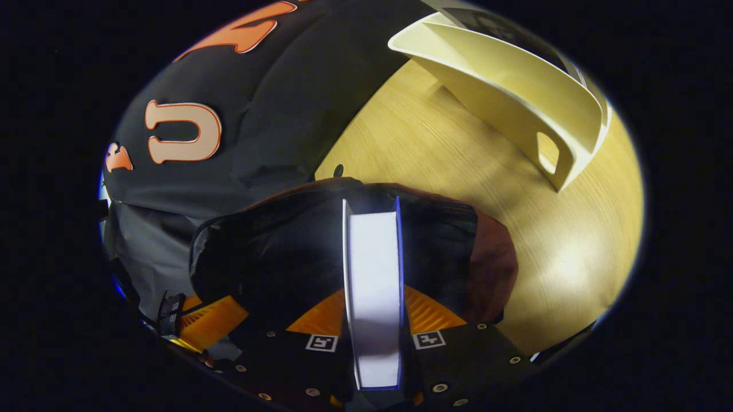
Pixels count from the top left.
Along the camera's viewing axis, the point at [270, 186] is 24.3 inches out.
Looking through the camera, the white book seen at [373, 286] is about 4.2 inches away.
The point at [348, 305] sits 4.0 inches from the camera.
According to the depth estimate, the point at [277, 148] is 18.8 inches from the camera.
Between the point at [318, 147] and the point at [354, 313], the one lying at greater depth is the point at [318, 147].
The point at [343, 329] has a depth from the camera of 3.2 inches.
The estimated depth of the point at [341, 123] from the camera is 20.0 inches.
